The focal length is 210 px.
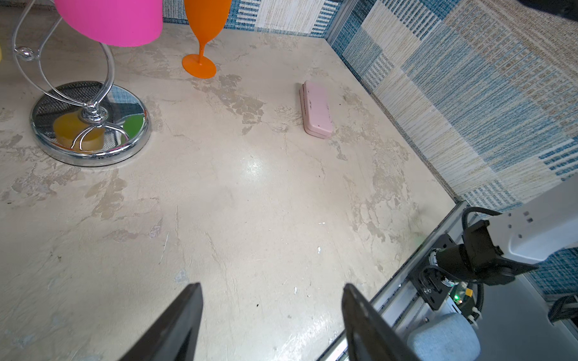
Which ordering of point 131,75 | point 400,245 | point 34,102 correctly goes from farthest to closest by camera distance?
point 400,245 → point 131,75 → point 34,102

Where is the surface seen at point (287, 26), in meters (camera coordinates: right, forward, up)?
(-0.008, 0.727, 0.498)

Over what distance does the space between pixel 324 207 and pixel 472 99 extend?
1.769ft

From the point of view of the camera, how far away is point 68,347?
8.05 inches

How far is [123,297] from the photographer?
0.241 metres

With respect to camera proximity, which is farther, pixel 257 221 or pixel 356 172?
pixel 356 172

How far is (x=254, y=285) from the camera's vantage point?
31.4 cm

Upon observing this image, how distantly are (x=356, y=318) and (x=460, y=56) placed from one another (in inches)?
30.92

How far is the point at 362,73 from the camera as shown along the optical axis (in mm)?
826

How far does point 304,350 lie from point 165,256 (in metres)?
0.227

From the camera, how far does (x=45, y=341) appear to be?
0.653 ft

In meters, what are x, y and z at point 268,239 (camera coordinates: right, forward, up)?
(-0.036, 0.355, -0.090)

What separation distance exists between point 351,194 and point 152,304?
403mm

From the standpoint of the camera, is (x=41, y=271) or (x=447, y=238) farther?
(x=447, y=238)

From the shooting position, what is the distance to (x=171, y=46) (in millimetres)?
456

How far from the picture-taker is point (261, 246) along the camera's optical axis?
0.345 metres

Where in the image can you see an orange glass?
(205,20)

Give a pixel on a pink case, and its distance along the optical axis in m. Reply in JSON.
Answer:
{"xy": [316, 110], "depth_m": 0.531}

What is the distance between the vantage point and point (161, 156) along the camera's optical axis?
0.335 metres
